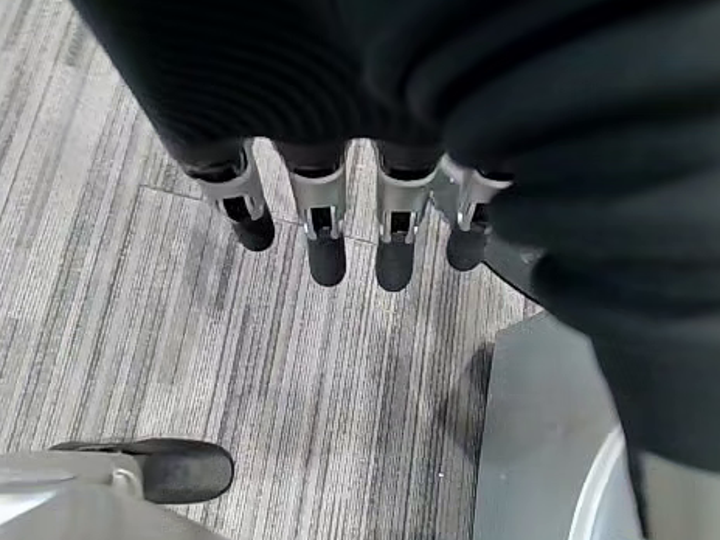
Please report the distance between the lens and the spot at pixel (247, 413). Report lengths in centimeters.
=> About 50.3 centimetres.
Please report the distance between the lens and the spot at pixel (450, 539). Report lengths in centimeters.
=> About 50.5 centimetres.
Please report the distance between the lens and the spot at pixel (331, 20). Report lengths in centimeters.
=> About 6.6 centimetres.
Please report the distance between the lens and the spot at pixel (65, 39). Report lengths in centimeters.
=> About 57.8 centimetres.
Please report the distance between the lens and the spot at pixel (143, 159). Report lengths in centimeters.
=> About 55.7 centimetres.
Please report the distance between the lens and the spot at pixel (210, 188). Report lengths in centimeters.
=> About 13.9 centimetres.
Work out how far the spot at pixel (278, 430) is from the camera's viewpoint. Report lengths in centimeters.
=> About 50.4 centimetres.
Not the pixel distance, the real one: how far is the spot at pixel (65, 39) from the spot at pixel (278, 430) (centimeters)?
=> About 48.6 centimetres.
